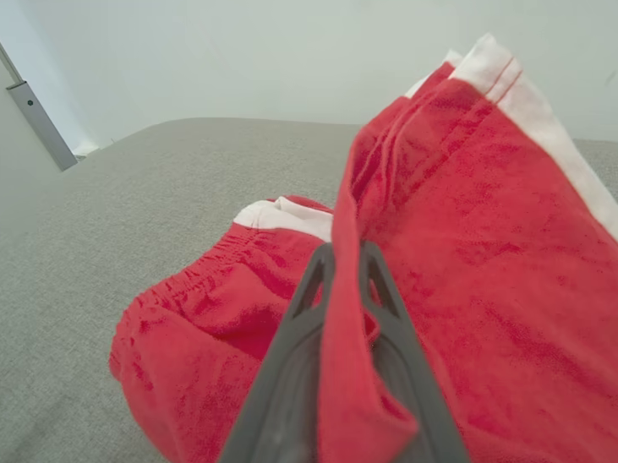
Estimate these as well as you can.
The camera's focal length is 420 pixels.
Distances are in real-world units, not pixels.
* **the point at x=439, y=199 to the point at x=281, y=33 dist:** 57.6 cm
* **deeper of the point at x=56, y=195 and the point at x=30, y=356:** the point at x=56, y=195
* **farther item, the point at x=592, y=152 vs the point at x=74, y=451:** the point at x=592, y=152
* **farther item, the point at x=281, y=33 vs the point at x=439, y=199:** the point at x=281, y=33
